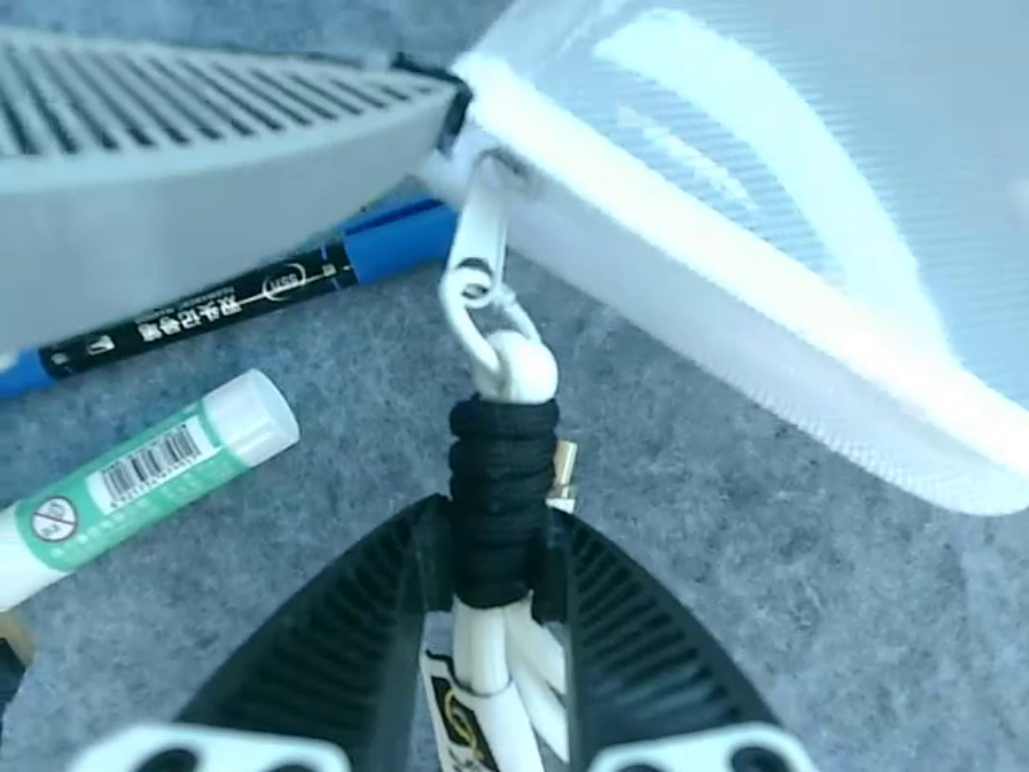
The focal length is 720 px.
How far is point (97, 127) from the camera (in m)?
0.07
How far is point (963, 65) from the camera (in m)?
0.20
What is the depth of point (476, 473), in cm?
12.1
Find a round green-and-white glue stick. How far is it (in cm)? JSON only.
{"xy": [147, 484], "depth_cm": 16.2}
